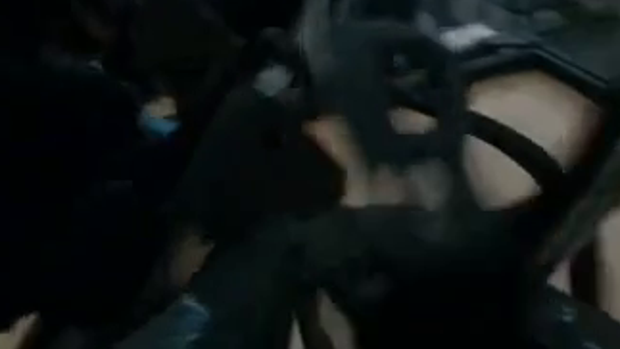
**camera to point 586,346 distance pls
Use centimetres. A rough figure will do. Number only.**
6

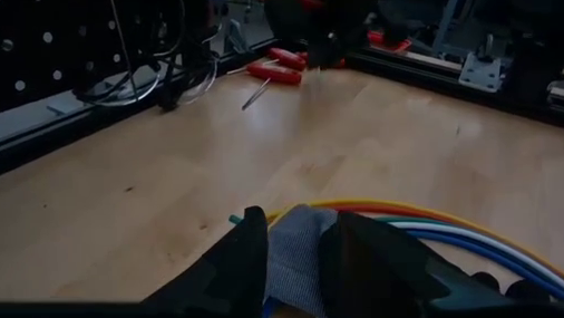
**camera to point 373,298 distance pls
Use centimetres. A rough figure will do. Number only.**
8

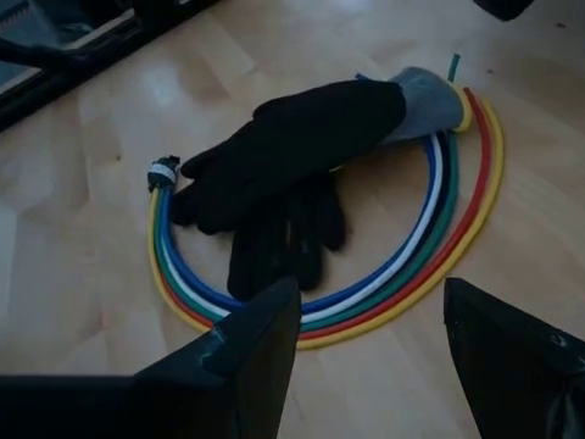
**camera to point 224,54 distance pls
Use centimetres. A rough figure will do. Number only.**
49

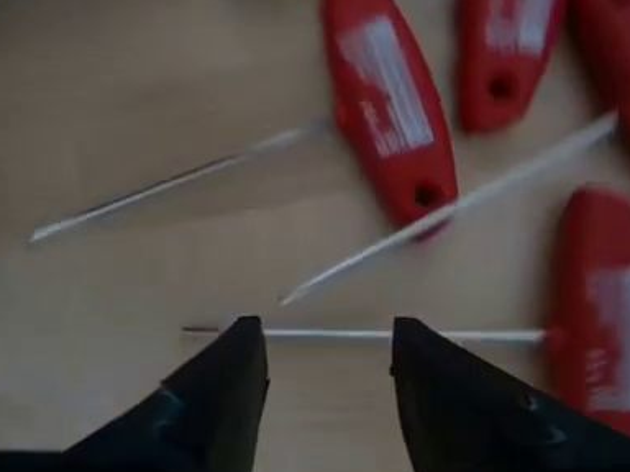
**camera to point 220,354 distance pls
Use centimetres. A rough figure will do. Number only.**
8

